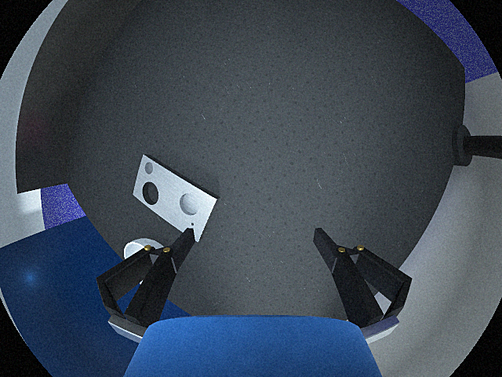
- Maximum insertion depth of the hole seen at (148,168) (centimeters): 0.8 cm
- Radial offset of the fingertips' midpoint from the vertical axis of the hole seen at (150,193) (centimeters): 20.4 cm
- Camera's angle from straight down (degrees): 14°
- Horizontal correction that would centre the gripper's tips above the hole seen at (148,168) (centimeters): 20.9 cm
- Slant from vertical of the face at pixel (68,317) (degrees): 0°
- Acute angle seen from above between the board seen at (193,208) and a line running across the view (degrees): 27°
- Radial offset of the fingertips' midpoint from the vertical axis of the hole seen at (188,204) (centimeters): 12.1 cm
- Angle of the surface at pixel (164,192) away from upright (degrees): 90°
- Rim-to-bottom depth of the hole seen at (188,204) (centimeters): 1.0 cm
